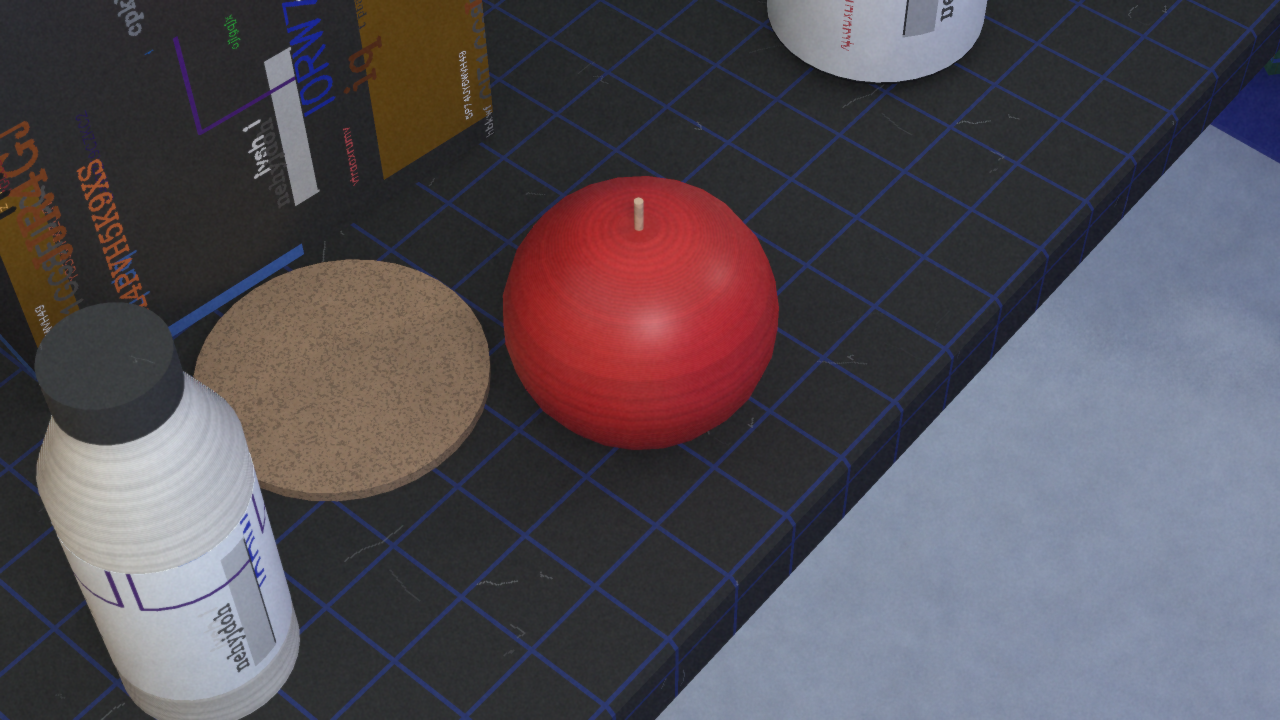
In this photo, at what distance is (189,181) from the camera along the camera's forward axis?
56.1cm

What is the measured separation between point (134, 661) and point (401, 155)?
0.643 feet

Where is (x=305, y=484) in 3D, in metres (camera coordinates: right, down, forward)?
(-0.094, 0.035, 0.558)

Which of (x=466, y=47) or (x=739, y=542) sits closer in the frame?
(x=739, y=542)

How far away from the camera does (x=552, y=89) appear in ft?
2.17

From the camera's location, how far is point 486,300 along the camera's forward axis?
605 millimetres

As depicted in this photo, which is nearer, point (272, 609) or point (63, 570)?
point (272, 609)

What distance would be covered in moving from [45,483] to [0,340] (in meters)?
0.16

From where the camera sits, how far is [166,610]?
47.0cm

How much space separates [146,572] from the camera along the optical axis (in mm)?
457

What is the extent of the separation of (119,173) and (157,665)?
13.8 centimetres

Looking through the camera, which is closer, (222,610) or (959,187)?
(222,610)

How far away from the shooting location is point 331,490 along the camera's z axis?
55.7cm

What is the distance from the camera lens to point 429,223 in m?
0.62

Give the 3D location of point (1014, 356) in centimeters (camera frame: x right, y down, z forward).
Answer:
(32.5, -0.3, 171.8)

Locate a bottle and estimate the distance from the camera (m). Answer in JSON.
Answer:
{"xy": [162, 519], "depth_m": 0.446}

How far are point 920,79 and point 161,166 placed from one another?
0.26 meters

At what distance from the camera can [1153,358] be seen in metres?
1.72
